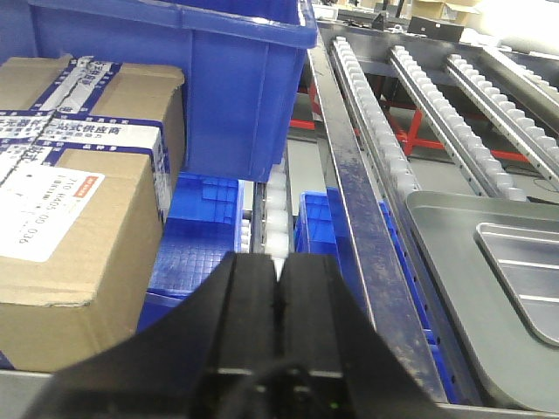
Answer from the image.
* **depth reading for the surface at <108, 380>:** 60 millimeters
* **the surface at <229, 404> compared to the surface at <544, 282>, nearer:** the surface at <229, 404>
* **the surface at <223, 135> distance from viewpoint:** 419 millimeters
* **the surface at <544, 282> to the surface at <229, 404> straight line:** 411 millimeters
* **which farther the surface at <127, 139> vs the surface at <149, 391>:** the surface at <127, 139>
